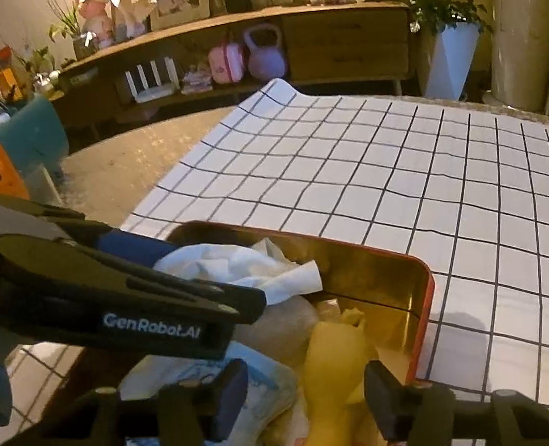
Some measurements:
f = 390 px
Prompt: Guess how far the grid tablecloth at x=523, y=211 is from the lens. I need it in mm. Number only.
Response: 307

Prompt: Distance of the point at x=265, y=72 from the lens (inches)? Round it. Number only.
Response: 57

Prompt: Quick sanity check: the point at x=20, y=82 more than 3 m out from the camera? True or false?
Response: False.

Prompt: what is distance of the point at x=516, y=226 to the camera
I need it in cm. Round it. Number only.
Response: 29

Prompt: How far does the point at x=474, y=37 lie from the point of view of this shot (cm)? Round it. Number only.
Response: 126

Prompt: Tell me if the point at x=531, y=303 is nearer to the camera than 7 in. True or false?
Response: False.

